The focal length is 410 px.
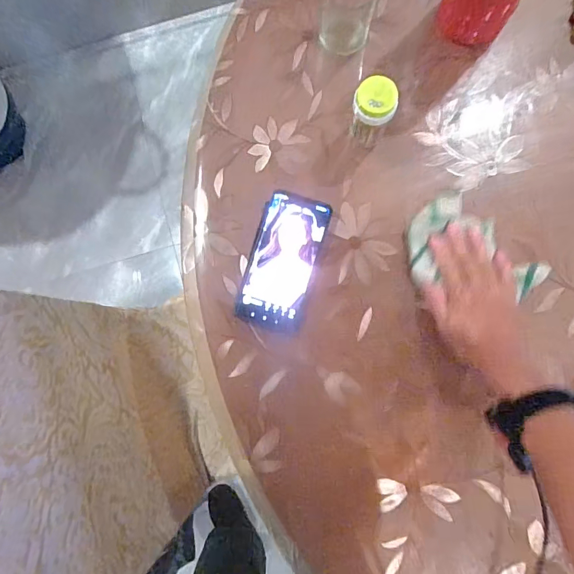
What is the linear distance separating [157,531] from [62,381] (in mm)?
260

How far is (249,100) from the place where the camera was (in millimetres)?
539

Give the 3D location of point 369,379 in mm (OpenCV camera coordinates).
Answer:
(99, 110, 489)

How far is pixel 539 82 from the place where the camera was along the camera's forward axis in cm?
53.3

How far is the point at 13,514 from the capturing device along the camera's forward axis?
42.5cm

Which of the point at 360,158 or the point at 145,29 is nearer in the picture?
the point at 360,158

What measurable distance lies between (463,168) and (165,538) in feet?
2.17

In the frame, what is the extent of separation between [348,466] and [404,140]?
0.41 metres

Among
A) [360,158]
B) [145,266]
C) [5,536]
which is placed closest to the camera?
[5,536]

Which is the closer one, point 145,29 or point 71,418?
point 71,418

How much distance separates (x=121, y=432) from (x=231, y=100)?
515 millimetres

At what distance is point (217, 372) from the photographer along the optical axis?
49.7 centimetres

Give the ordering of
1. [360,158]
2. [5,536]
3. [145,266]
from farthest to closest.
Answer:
[145,266]
[360,158]
[5,536]

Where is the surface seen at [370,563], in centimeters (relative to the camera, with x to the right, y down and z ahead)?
(9.3, 31.0, 46.0)

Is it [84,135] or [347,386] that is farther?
[84,135]

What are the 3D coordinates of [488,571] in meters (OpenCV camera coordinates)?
(0.223, 0.315, 0.454)

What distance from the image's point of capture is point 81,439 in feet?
1.81

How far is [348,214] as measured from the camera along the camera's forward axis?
513mm

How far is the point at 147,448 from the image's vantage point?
2.208ft

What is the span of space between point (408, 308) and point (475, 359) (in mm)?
92

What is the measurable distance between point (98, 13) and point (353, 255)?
1378mm

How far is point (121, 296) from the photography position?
1245 millimetres

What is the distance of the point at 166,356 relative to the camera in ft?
2.70
